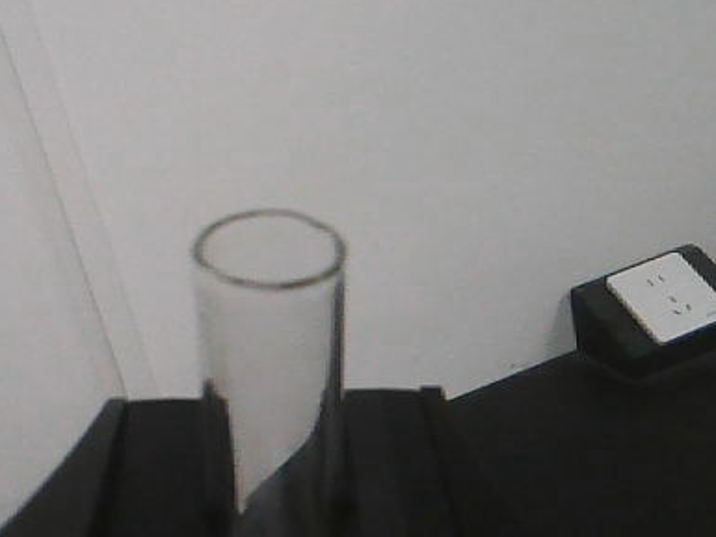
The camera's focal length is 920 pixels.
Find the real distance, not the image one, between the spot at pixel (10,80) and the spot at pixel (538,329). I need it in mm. 554 millimetres
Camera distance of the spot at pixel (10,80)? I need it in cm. 68.7 centimetres
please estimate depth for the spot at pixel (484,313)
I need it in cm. 91.2 centimetres
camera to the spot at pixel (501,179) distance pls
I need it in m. 0.881 metres
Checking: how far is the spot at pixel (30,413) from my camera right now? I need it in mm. 757 millimetres
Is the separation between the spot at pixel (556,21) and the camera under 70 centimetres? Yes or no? no
